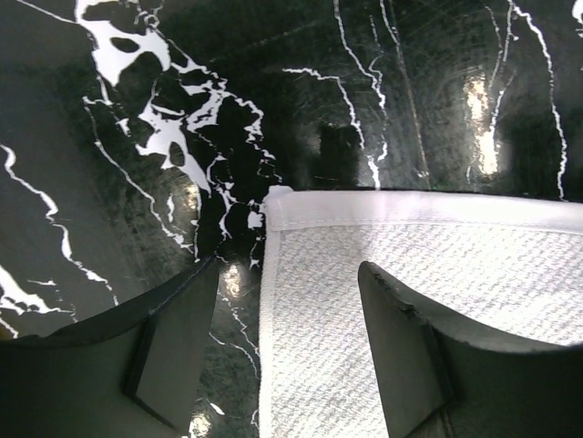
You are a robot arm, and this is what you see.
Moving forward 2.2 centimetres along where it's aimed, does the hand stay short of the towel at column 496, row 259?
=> no
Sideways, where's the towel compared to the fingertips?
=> 9.7 centimetres to the right
